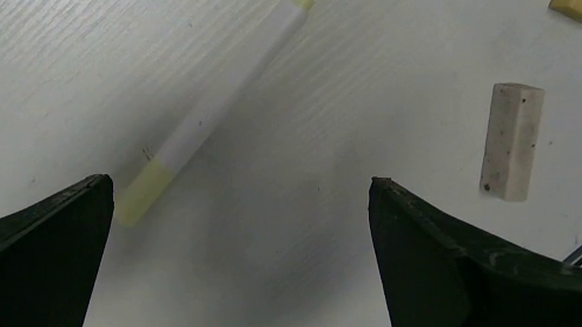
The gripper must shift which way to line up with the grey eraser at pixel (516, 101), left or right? right
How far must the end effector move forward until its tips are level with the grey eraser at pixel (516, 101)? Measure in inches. ~2.4in
